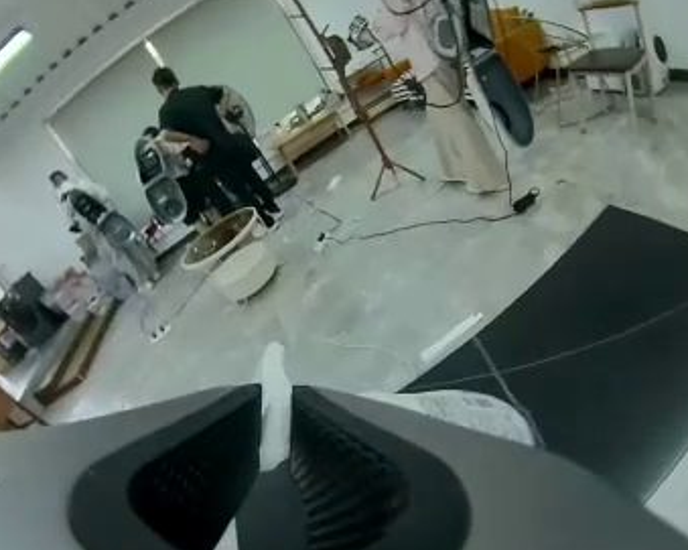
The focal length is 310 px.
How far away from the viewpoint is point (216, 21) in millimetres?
2746

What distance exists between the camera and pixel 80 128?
105.33 inches

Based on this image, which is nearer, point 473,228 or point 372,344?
point 372,344

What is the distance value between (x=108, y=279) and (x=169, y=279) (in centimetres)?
93.6

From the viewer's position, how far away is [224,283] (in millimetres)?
1820

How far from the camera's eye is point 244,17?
284.3 cm

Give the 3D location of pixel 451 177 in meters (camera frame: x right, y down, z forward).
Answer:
(0.653, -0.562, 1.780)

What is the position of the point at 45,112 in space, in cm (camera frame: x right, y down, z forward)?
(-352.6, -191.6, 230.0)

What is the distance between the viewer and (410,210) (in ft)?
6.00

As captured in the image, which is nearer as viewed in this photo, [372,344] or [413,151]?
[372,344]

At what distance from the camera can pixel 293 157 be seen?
3457 millimetres

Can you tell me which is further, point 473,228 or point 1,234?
point 1,234

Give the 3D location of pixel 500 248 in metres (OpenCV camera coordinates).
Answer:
(0.675, -0.101, 1.304)

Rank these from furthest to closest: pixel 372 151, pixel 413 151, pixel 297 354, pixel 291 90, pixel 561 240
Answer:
pixel 291 90 > pixel 372 151 > pixel 413 151 > pixel 297 354 > pixel 561 240

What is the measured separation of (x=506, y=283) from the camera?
46.12 inches

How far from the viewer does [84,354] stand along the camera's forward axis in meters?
2.39

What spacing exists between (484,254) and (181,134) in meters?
2.22

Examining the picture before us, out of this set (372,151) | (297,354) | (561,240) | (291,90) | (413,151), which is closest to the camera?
(561,240)

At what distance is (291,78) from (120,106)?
7.263ft

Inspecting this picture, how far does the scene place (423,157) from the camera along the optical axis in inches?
88.84

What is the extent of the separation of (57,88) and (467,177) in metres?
4.37

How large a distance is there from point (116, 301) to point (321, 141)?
134.01 inches

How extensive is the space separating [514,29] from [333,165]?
204.0 centimetres
